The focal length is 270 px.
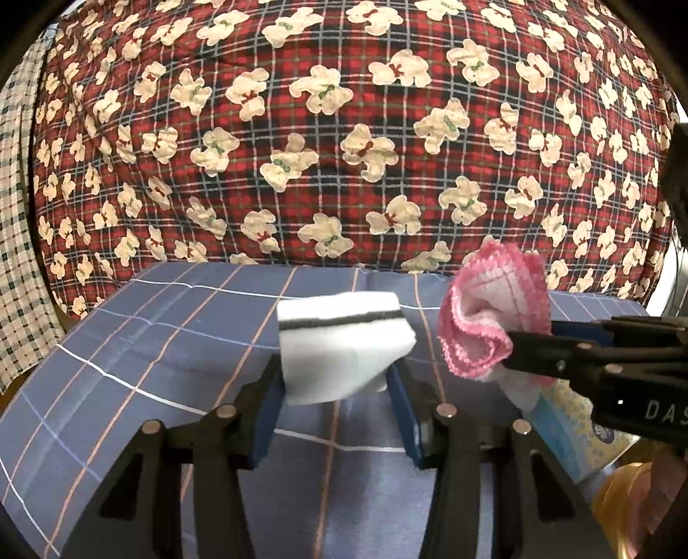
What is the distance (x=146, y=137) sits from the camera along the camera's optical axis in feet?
0.889

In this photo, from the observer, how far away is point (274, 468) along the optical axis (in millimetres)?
136

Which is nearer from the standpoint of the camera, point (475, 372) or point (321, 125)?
point (475, 372)

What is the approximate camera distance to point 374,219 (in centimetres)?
34.2

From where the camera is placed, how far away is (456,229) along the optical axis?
34.4 cm

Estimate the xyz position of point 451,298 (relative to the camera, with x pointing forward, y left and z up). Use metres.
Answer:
(0.116, -0.054, -0.002)

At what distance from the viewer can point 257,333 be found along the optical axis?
25.9 centimetres

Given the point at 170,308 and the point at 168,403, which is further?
the point at 170,308

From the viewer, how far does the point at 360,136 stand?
11.02 inches

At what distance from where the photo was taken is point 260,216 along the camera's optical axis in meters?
0.351

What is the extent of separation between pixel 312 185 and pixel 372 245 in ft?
0.391

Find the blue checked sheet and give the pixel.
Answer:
[128, 343]

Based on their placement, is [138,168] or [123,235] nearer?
[138,168]

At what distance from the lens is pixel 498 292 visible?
0.100 metres

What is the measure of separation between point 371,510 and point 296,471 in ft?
0.175

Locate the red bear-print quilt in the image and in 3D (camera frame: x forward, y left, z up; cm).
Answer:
(344, 142), at (28.5, -1.0, 18.7)

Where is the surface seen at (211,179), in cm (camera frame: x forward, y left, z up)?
(31.7, 17.7, 16.3)

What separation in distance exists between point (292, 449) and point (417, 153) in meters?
0.337

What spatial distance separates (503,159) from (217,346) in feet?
1.391

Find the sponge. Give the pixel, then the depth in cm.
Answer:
(344,343), 9.4 cm
